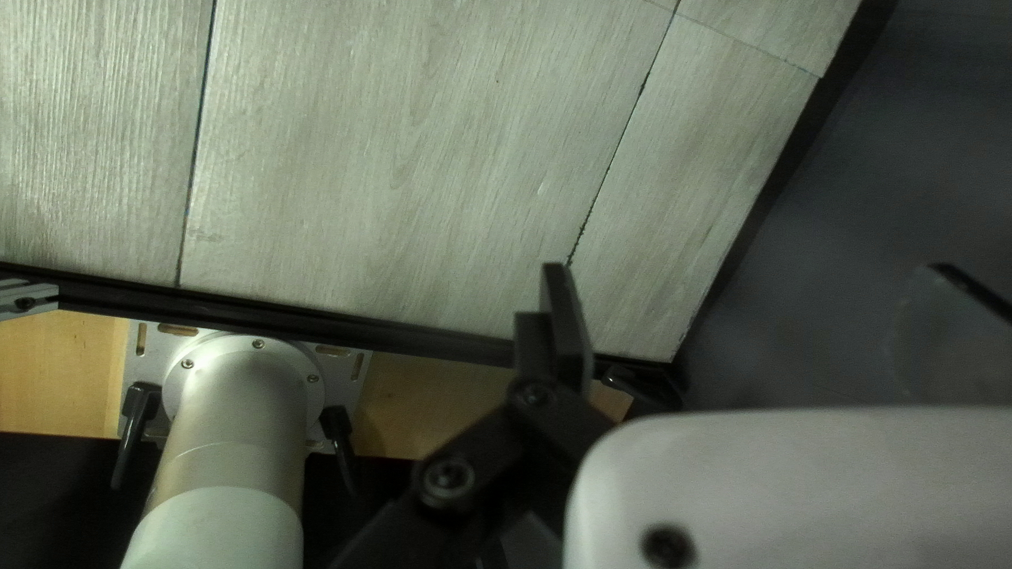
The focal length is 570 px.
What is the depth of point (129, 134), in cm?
37.0
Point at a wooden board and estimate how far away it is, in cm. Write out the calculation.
Position in the image: (412, 125)
Endpoints: (202, 119), (604, 172)
Apparent size = sqrt((604 - 202)^2 + (172 - 119)^2) = 405 px
True size ≈ 29.8 cm
Depth = focal length * true size / apparent size = 570 * 29.8 / 405 = 41.9 cm
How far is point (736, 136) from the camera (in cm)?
48.5
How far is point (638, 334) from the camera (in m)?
0.563
